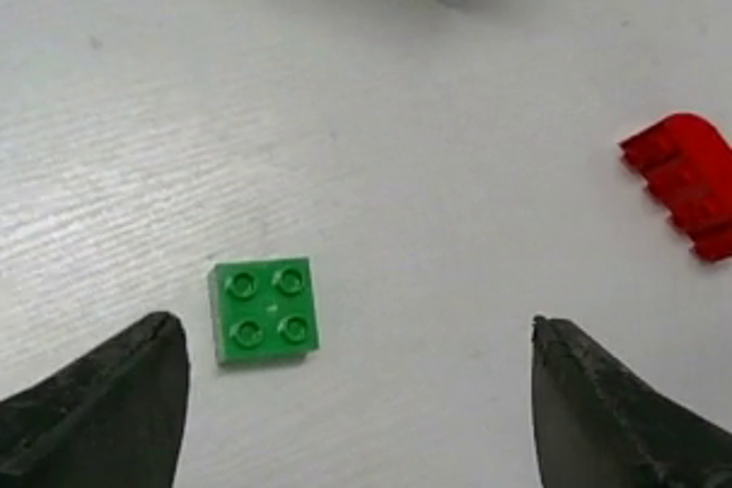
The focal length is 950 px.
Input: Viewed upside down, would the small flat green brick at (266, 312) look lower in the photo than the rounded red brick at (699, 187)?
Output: No
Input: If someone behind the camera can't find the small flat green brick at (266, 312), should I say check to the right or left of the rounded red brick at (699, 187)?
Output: Left
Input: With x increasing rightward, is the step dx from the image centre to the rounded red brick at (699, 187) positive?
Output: Yes
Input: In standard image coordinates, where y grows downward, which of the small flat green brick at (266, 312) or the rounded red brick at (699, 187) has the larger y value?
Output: The small flat green brick
